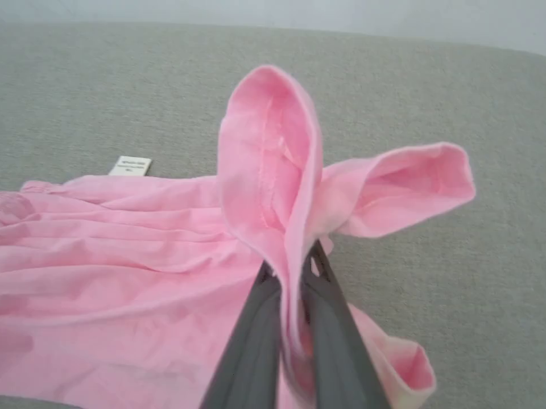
Operator: Depth to point [91, 282], please.
A: 76.0 cm
B: 18.2 cm
C: 37.2 cm
Robot: B
Operator: When you look at this photo, can you tell me which of the two, the garment near [106, 272] or point [92, 19], is positioned farther away from the camera that took it?
A: point [92, 19]
B: the garment near [106, 272]
Robot: A
Operator: From the camera's point of view, is point [112, 203] more than 30 cm away?
A: Yes
B: No
Robot: B
